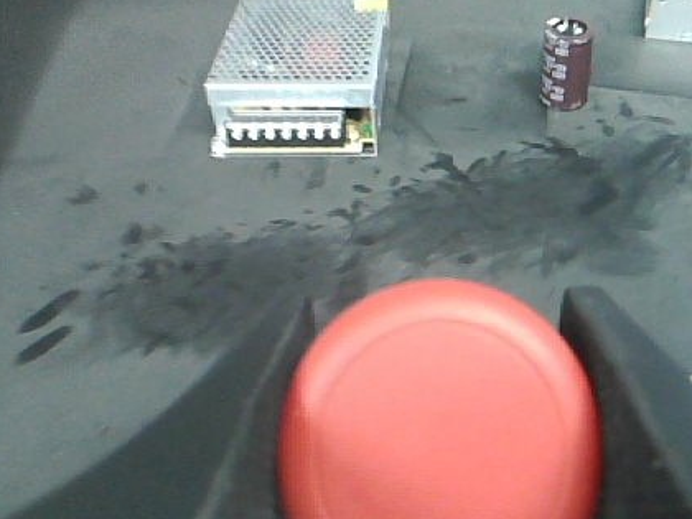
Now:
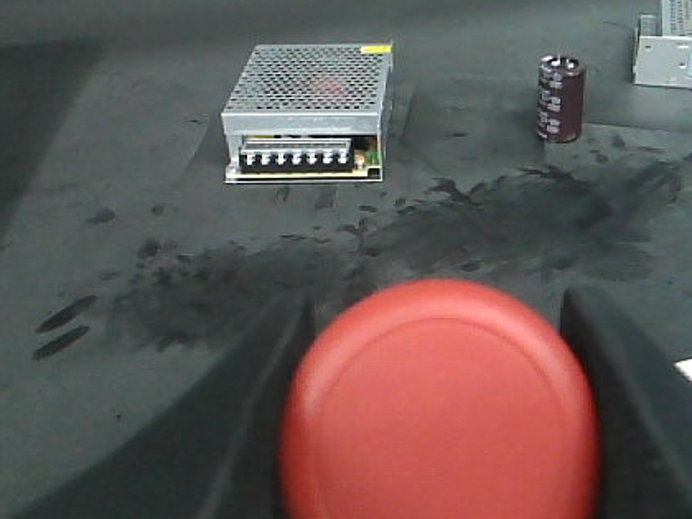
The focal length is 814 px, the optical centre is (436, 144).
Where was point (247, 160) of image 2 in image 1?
[234, 135]
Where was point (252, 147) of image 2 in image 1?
[239, 120]
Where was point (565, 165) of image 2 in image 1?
[570, 138]
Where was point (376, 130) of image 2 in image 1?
[369, 103]
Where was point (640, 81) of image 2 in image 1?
[651, 35]
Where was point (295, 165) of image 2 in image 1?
[285, 140]
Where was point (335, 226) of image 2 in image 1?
[327, 210]
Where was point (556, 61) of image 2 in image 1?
[562, 25]
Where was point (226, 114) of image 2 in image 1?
[210, 85]
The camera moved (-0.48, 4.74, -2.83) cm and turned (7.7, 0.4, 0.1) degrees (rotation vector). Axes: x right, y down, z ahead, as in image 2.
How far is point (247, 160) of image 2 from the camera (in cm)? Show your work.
In image 1: (234, 135)
Lens distortion: small
Corrected for the turn = (234, 135) rotated by (-7.7, -0.4, -0.1) degrees = (226, 245)
Parallax in y = 245 - 160 = 85 px
Pixels from centre = 245 - 144 = 101 px
Depth = (focal length · move down - pixels from centre · move ahead) / parallax = (814 · 4.74 - 101 · (-2.83)) / 85 = (3858.36 - (-285.83)) / 85 = 4144.19 / 85 = 48.8 cm
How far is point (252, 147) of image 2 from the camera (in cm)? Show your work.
In image 1: (239, 120)
Lens distortion: small
Corrected for the turn = (239, 120) rotated by (-7.7, -0.4, -0.1) degrees = (232, 230)
Parallax in y = 230 - 147 = 83 px
Pixels from centre = 230 - 144 = 86 px
Depth = (focal length · move down - pixels from centre · move ahead) / parallax = (814 · 4.74 - 86 · (-2.83)) / 83 = (3858.36 - (-243.38)) / 83 = 4101.74 / 83 = 49.4 cm
